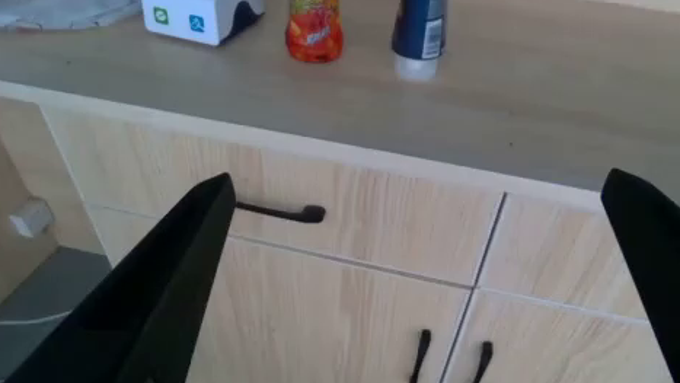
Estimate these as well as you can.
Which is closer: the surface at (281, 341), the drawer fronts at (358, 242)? The drawer fronts at (358, 242)
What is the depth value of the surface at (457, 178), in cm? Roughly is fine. 41 cm
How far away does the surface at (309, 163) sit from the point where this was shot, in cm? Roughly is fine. 44 cm
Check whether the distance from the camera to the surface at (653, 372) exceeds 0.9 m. No
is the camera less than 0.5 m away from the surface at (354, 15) No
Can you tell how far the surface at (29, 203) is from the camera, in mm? 1419 mm
